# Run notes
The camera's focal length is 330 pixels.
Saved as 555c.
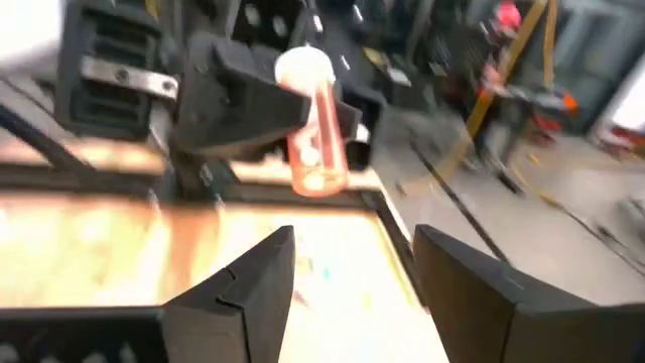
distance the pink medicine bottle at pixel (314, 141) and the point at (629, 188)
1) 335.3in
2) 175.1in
2

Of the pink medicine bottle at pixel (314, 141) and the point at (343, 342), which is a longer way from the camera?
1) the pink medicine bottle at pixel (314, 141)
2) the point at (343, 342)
2

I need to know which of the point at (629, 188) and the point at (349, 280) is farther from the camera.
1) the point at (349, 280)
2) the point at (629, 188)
2

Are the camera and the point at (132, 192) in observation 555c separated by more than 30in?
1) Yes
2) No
2

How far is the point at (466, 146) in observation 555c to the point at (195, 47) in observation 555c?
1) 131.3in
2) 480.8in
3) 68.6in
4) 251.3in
1

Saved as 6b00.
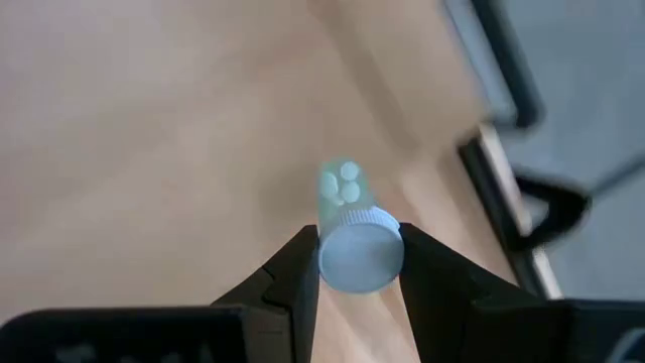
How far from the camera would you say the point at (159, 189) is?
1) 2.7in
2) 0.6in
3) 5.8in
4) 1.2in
3

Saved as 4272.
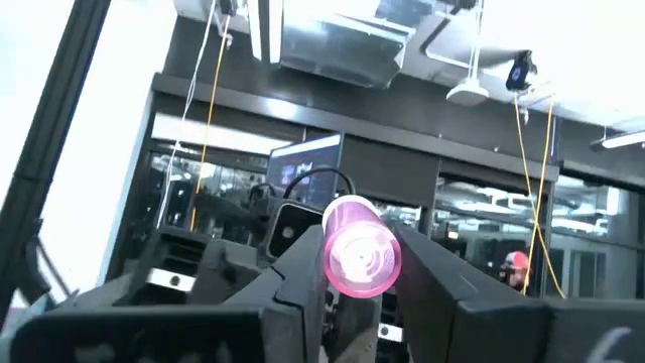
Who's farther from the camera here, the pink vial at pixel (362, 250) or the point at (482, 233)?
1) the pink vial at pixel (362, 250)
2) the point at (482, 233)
2

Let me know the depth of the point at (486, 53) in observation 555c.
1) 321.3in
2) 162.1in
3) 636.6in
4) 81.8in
4

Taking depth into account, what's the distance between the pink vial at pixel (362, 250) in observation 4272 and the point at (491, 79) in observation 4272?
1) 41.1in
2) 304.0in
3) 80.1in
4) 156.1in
4

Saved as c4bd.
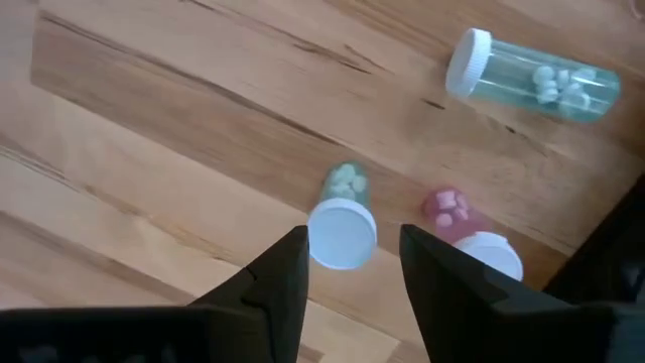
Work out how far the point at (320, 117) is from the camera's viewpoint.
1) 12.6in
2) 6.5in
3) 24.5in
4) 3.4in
2

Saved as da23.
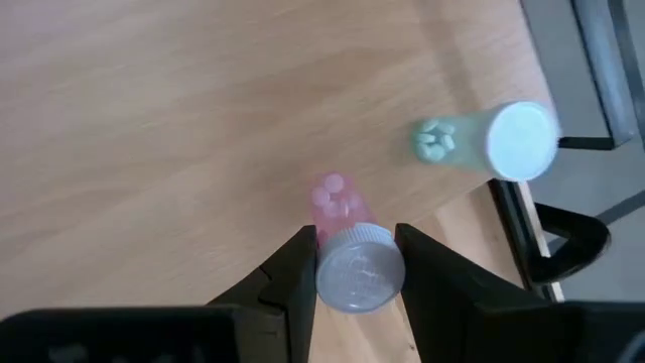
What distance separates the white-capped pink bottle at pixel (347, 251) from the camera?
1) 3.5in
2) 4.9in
1

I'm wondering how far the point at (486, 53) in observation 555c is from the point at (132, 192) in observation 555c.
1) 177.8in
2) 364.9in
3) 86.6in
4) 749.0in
3

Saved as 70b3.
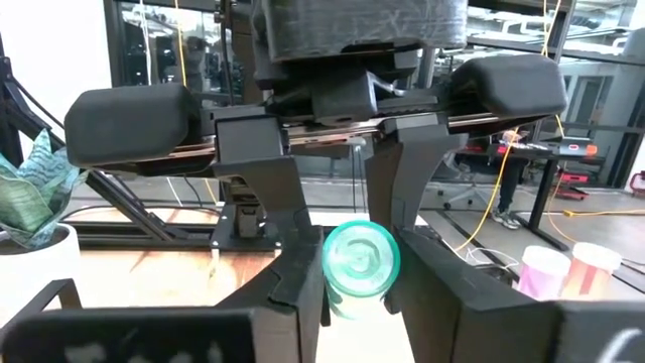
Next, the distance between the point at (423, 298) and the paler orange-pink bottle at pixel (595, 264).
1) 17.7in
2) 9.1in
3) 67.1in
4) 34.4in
2

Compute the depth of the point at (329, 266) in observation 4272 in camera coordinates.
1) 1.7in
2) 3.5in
2

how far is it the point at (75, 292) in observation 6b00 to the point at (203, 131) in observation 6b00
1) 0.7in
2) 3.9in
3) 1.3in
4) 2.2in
2

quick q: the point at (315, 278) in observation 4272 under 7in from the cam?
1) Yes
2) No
1

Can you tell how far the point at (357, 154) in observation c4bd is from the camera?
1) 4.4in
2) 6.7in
2

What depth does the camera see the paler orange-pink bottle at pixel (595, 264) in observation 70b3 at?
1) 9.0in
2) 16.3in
1

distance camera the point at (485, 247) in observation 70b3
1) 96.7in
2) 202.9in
1

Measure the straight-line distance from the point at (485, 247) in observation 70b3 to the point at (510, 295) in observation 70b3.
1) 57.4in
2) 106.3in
2

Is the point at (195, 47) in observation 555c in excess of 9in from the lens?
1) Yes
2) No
2

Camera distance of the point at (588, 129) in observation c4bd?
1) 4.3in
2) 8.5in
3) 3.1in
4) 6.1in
4

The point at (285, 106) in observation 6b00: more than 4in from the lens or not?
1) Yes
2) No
1

